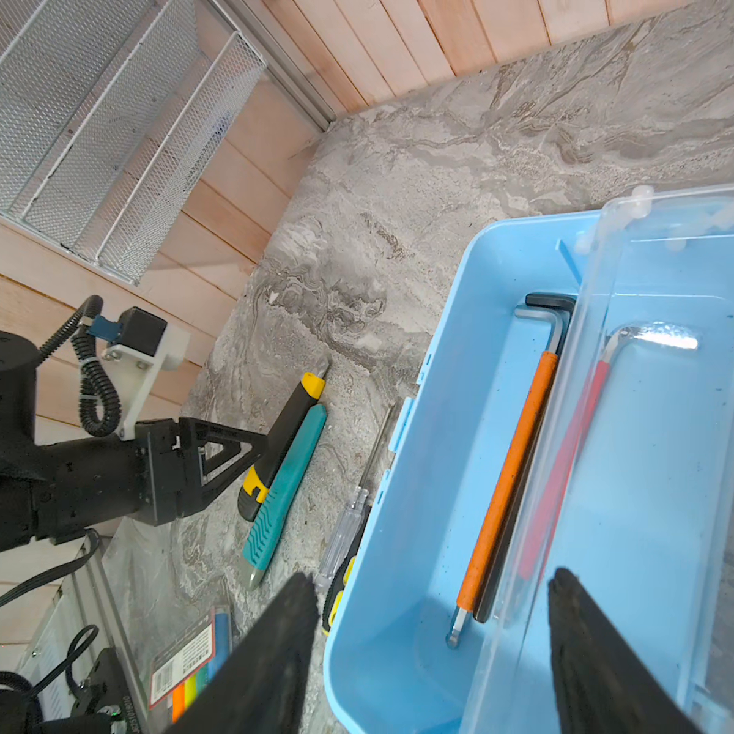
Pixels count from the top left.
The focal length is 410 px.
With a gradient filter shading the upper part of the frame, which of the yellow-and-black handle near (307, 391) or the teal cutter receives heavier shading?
the yellow-and-black handle
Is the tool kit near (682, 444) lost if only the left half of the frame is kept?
yes
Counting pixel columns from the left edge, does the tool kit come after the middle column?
yes
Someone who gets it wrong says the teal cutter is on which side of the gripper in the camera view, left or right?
right
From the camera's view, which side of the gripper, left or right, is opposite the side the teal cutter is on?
right
